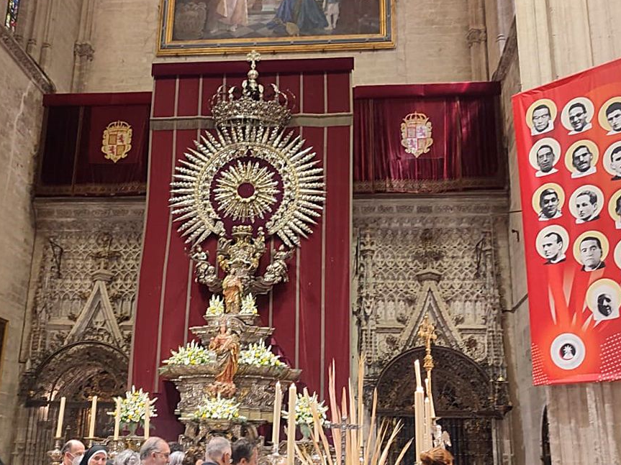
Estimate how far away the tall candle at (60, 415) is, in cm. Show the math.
Endpoints: (63, 396), (58, 438)
Real size ≈ 38.9 cm
Size in the image = √((63 − 58)² + (438 − 396)²) = 42 px
Focal length ≈ 760 px
Distance = focal length × real size / size in the image = 760 × 38.9 / 42 = 703.9 cm
